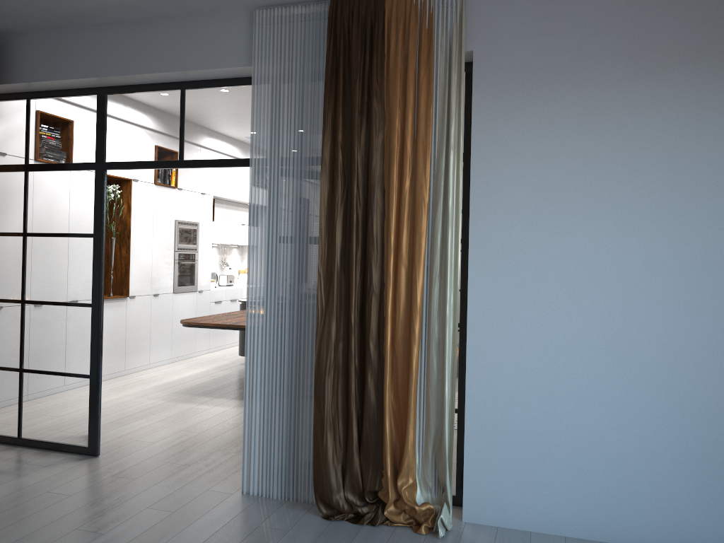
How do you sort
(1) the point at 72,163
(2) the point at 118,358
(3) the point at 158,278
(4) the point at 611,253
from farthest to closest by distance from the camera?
(3) the point at 158,278
(2) the point at 118,358
(1) the point at 72,163
(4) the point at 611,253

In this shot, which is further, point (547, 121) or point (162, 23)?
point (162, 23)

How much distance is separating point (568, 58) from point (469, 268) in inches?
50.3

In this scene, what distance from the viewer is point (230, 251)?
11156mm

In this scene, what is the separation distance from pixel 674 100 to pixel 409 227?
155 cm

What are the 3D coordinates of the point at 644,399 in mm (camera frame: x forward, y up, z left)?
(3318, -766, -1495)

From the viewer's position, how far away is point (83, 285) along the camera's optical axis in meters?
4.63

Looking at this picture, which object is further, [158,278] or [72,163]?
[158,278]

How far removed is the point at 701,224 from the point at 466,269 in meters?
1.28

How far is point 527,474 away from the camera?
3.49m

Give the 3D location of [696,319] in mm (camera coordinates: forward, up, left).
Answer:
(3249, -332, -1732)

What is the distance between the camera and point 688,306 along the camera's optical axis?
326cm

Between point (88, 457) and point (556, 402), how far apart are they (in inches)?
130

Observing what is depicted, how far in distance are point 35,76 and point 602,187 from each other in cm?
392

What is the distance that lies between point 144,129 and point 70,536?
105 inches

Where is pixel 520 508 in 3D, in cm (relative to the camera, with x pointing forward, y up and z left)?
(349, -141, -88)

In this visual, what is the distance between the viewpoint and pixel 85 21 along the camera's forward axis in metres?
4.31

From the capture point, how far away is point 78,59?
4.40 meters

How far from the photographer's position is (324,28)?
151 inches

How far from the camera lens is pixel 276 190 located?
3896 millimetres

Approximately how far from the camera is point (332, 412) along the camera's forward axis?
3.61 m

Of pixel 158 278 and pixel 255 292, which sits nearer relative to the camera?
pixel 255 292

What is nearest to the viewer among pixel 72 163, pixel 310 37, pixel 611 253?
pixel 611 253
